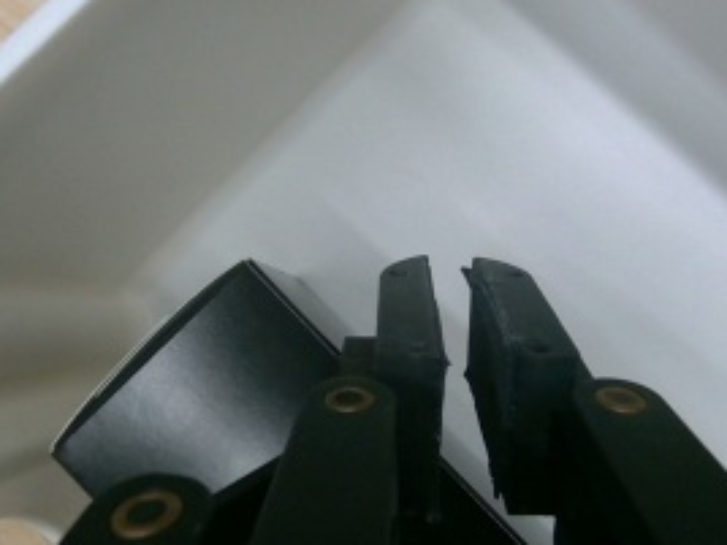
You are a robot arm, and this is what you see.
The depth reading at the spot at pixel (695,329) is 159 mm.
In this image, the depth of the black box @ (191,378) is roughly 116 mm.
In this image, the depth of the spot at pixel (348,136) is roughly 166 mm.
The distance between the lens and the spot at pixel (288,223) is 165 mm.
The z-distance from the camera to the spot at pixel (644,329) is 159 mm.
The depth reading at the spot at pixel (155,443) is 115 mm.
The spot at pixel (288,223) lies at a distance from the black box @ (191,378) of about 61 mm.
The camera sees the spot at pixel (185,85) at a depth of 116 mm.
